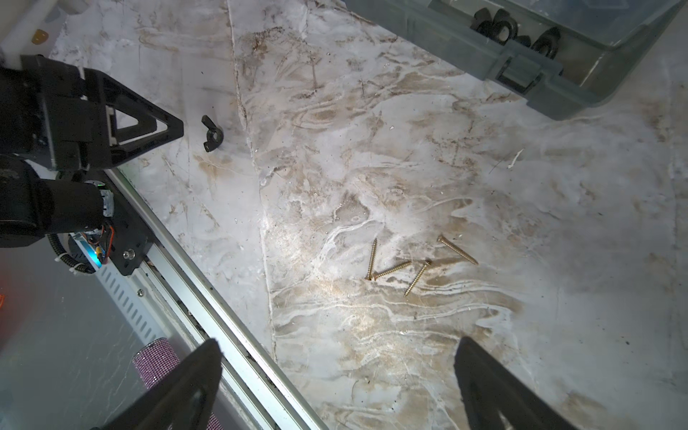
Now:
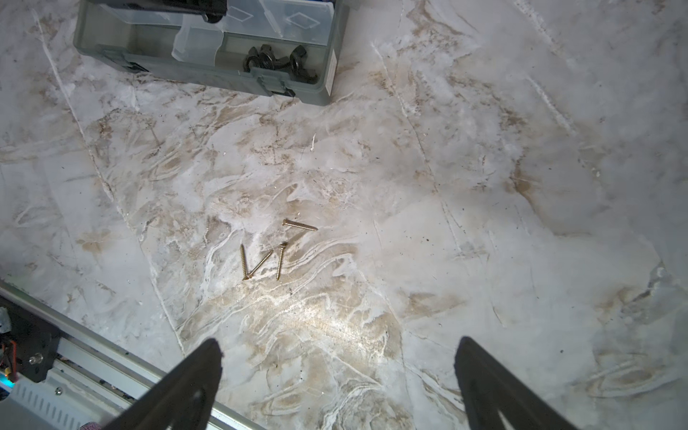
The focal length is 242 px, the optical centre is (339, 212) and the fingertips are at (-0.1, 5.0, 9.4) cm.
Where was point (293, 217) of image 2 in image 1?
[451, 237]
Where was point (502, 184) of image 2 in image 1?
out of view
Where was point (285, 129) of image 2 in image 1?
[482, 128]
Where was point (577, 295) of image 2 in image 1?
out of view
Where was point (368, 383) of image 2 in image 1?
out of view
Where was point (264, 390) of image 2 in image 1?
[345, 398]
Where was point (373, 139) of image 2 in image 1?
[606, 188]
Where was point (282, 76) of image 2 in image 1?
[551, 67]
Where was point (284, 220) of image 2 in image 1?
[439, 236]
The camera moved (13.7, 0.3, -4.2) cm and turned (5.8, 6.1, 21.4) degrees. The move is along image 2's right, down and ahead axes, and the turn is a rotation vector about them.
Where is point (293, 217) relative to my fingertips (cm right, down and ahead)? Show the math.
In image 1: (451, 237)
Lens distortion: small
Corrected for the turn = (451, 237) rotated by (-5.8, -6.1, -21.4) degrees = (428, 223)
Parallax in x = 428 - 293 = 135 px
Pixels from centre = 428 - 339 = 89 px
Depth = (focal length * move right - pixels from centre * move ahead) / parallax = (242 * 13.7 - 89 * (-4.2)) / 135 = (3315.4 - (-373.8)) / 135 = 3689.2 / 135 = 27.3 cm
Right of the camera = (x - centre x) * depth / focal length = (293 - 339) * 27.3 / 242 = -5.2 cm
Down from the camera = (y - centre y) * depth / focal length = (217 - 212) * 27.3 / 242 = 0.6 cm
Offset = (right, down, depth) - fingertips = (-5.2, 0.6, 27.3) - (-0.1, 5.0, 9.4) = (-5.1, -4.4, 17.9) cm
Is that point where the fingertips would close? no
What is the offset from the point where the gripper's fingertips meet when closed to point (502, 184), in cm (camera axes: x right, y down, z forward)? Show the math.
In image 1: out of view, so can't triangulate
Estimated depth: about 23.7 cm
Right of the camera = (x - centre x) * depth / focal length = (502 - 339) * 23.7 / 242 = 16.0 cm
Down from the camera = (y - centre y) * depth / focal length = (184 - 212) * 23.7 / 242 = -2.7 cm
Offset = (right, down, depth) - fingertips = (16.0, -2.7, 23.7) - (-0.1, 5.0, 9.4) = (16.1, -7.7, 14.3) cm
Is that point where the fingertips would close? no
